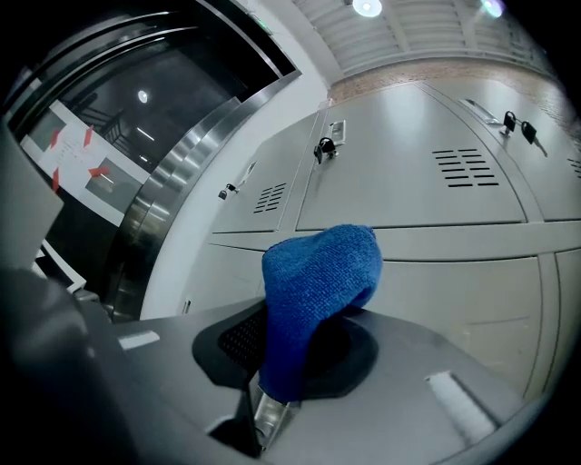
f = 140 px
Give the depth of pixel (242,201) relative to the camera. Answer in a sentence. Answer: Relative to the camera, pixel (242,201) sits at a depth of 33.2 cm.
Which is closer to the camera if you compare pixel (300,188) and pixel (251,214)? Answer in a sentence. Answer: Of the two, pixel (300,188) and pixel (251,214), the one nearest the camera is pixel (300,188).
Please report the distance between the lens and pixel (192,211). Answer in a sentence. Answer: From the look of it, pixel (192,211) is 36.1 cm from the camera.
ok so pixel (327,146) and pixel (251,155), which one is further away from the camera in this shot
Tell me briefly. Answer: For pixel (327,146) versus pixel (251,155), the deeper object is pixel (251,155).
